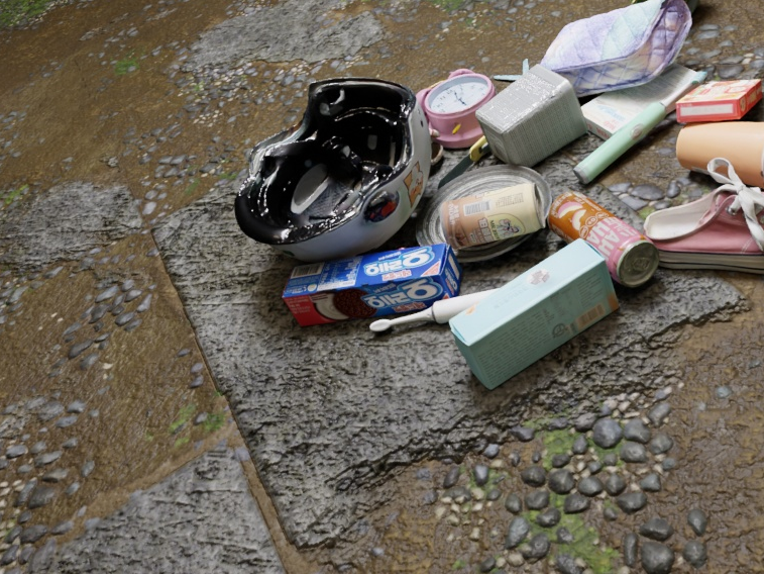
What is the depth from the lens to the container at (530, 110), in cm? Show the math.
Opposite edges: (488, 144), (574, 90)
True size across the line of sight ≈ 13.5 cm
Apparent size = √((574 - 488)² + (144 - 90)²) = 102 px
Focal length ≈ 930 px
Depth = focal length · true size / apparent size = 930 · 13.5 / 102 = 123.1 cm
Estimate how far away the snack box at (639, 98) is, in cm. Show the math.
Opposite edges: (586, 125), (705, 72)
True size across the line of sight ≈ 17.6 cm
Apparent size = √((705 - 586)² + (125 - 72)²) = 130 px
Depth = focal length · true size / apparent size = 930 · 17.6 / 130 = 125.9 cm
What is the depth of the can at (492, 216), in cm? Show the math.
Opposite edges: (441, 226), (540, 202)
True size across the line of sight ≈ 12.0 cm
Apparent size = √((540 - 441)² + (226 - 202)²) = 102 px
Depth = focal length · true size / apparent size = 930 · 12.0 / 102 = 109.4 cm
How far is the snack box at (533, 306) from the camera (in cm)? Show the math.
Opposite edges: (462, 356), (606, 264)
True size across the line of sight ≈ 18.0 cm
Apparent size = √((606 - 462)² + (356 - 264)²) = 171 px
Depth = focal length · true size / apparent size = 930 · 18.0 / 171 = 97.9 cm
